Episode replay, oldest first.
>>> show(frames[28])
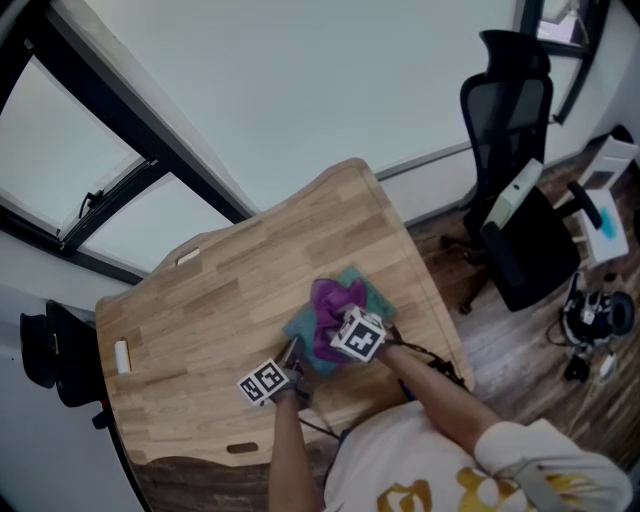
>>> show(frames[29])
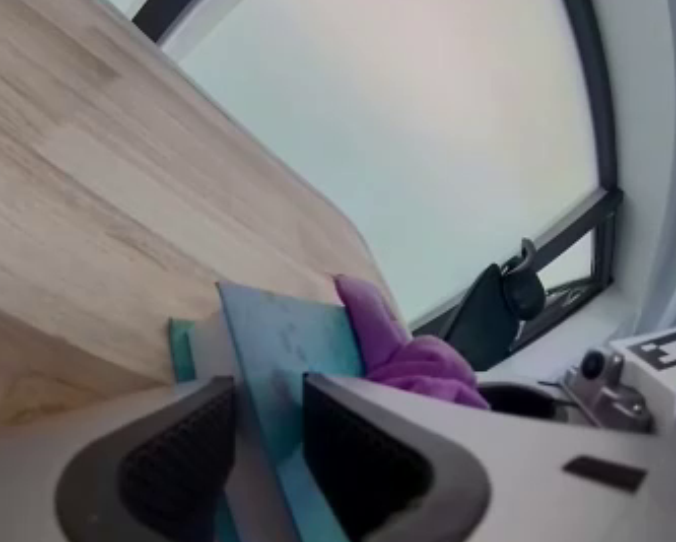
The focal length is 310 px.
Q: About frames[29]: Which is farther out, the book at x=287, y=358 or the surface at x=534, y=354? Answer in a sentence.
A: Comparing the surface at x=534, y=354 and the book at x=287, y=358, the more distant object is the surface at x=534, y=354.
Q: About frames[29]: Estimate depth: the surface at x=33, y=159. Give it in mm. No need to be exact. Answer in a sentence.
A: The distance between the lens and the surface at x=33, y=159 is 85 mm.
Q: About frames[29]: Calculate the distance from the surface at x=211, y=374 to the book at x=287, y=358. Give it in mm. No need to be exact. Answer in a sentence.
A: The estimated distance from the book at x=287, y=358 to the surface at x=211, y=374 is 30 mm.
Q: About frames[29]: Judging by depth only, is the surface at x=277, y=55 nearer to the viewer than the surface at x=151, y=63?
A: Nope
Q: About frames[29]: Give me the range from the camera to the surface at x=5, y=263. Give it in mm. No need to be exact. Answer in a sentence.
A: The distance between the camera and the surface at x=5, y=263 comes out to 62 mm.
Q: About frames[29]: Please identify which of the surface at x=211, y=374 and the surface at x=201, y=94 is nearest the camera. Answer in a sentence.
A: Between the surface at x=211, y=374 and the surface at x=201, y=94, the one closer to the camera is the surface at x=211, y=374.
